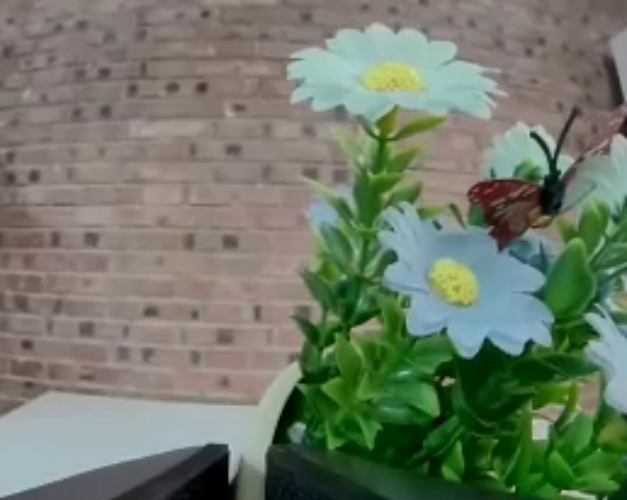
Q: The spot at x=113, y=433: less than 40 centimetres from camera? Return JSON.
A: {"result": false}
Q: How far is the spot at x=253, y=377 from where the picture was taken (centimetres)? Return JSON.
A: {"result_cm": 87.8}
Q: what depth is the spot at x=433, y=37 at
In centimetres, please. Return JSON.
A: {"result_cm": 104.0}
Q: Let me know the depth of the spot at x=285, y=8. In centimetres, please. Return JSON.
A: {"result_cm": 96.3}
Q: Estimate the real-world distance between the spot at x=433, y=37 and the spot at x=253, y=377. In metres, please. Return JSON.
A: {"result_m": 1.100}
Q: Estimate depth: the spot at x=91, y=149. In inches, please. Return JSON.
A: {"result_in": 33.0}
